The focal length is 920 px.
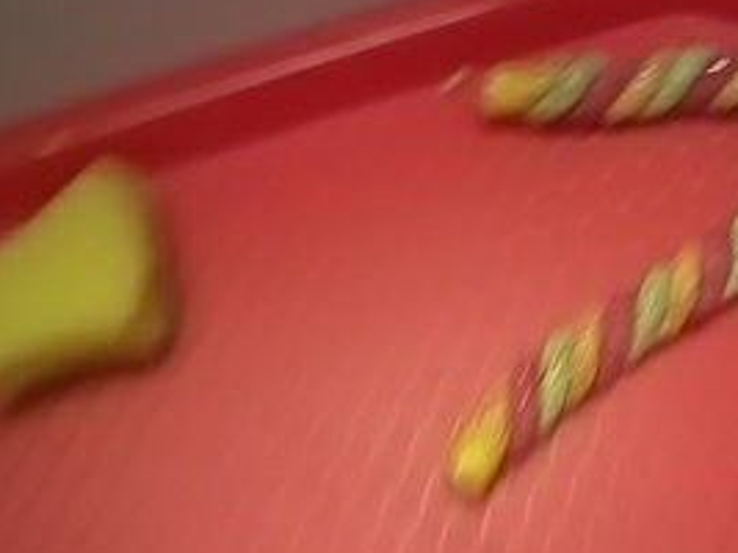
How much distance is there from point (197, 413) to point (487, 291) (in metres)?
0.082

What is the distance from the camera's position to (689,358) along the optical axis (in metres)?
0.234

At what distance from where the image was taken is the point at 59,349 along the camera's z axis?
234 mm

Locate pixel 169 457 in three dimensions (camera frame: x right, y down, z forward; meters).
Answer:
(-0.051, 0.046, 0.240)

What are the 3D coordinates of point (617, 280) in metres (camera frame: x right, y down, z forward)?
(0.067, 0.000, 0.245)

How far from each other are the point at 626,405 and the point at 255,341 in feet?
0.325

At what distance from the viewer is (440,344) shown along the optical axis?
0.243 metres

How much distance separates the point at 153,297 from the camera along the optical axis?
24.0cm

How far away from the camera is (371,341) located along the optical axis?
245mm

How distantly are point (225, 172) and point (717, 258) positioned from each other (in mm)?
137

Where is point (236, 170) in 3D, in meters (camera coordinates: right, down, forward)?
(-0.037, -0.030, 0.268)

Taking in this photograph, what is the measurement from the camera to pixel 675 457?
0.225 meters

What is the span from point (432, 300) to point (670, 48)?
0.106m

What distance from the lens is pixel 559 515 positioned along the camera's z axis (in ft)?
0.733

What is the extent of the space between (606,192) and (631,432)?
69mm

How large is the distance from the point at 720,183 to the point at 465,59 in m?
0.082

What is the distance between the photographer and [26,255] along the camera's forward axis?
0.240 metres

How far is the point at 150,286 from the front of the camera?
0.784 ft
